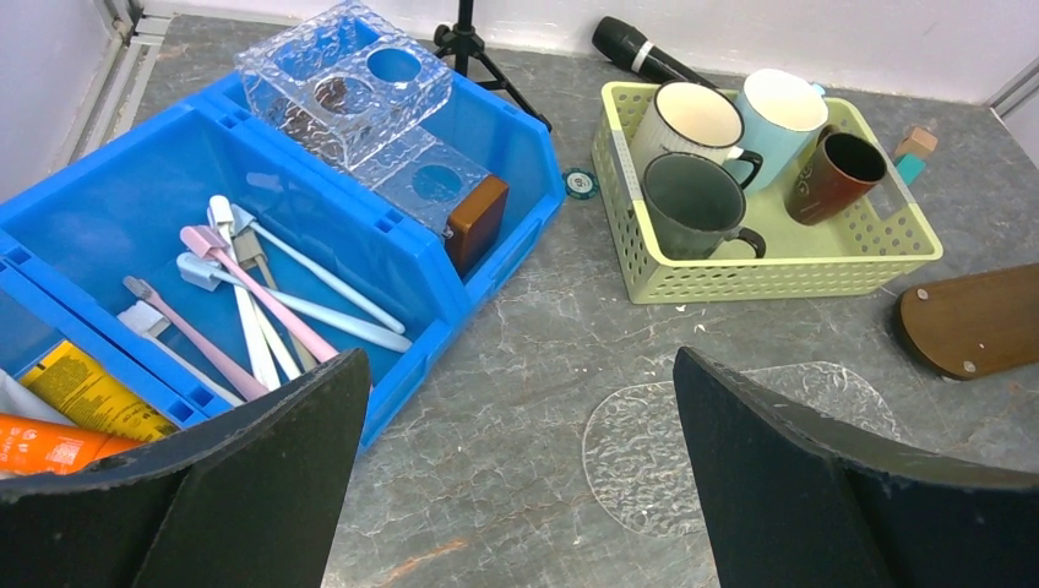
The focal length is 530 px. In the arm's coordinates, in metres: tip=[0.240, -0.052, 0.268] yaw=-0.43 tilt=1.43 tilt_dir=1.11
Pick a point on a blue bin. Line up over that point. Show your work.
Blue bin: pixel (96, 221)
Where the gripper would land: (456, 511)
Gap right in the image ~ -0.249 m
Gap up in the image ~ 0.159 m
Image right, in the arm's axes = (cos(yaw), sin(yaw)) = (cos(-0.43), sin(-0.43)) = (0.909, -0.417)
Image up, in the arm's axes = (-sin(yaw), cos(yaw)) = (0.417, 0.909)
Move = gap right * image right + gap up * image up = -0.249 * (0.909, -0.417) + 0.159 * (0.417, 0.909) = (-0.160, 0.248) m
New position = tip + move = (0.240, -0.052) + (-0.160, 0.248) = (0.080, 0.196) m
Length of the move = sqrt((-0.160)**2 + 0.248**2) = 0.295 m
Lined up before the move (within 0.02 m)? 0.295 >= 0.02, so no
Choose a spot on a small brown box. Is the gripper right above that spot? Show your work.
Small brown box: pixel (474, 221)
Where the gripper would land: (456, 511)
Gap right in the image ~ -0.004 m
Gap up in the image ~ 0.193 m
Image right, in the arm's axes = (cos(yaw), sin(yaw)) = (cos(-0.43), sin(-0.43)) = (0.909, -0.417)
Image up, in the arm's axes = (-sin(yaw), cos(yaw)) = (0.417, 0.909)
Move = gap right * image right + gap up * image up = -0.004 * (0.909, -0.417) + 0.193 * (0.417, 0.909) = (0.077, 0.177) m
New position = tip + move = (0.240, -0.052) + (0.077, 0.177) = (0.317, 0.125) m
Length of the move = sqrt(0.077**2 + 0.177**2) = 0.193 m
Lined up (within 0.02 m)? 0.193 >= 0.02, so no
